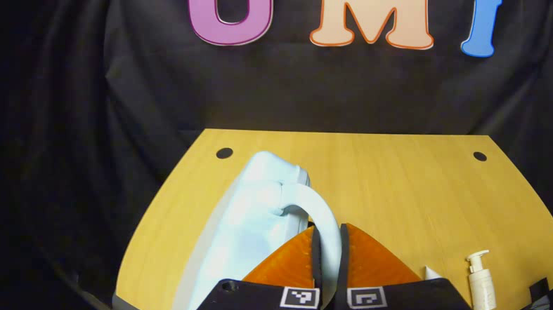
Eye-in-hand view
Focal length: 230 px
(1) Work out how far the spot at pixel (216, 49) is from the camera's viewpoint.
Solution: It's 58.2 cm away.
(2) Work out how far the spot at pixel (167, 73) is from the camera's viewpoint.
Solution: It's 67.5 cm away.
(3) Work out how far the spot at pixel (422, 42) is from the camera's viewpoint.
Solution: It's 43.8 cm away.
